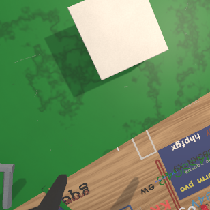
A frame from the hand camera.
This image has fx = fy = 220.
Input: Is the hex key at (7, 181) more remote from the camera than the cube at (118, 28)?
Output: Yes.
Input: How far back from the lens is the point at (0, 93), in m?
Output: 0.196 m.
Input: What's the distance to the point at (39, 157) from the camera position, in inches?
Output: 8.1 in.
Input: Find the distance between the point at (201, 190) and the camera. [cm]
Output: 21.4 cm.
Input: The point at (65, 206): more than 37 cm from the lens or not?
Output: No.
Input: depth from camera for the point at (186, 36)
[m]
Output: 0.192 m.
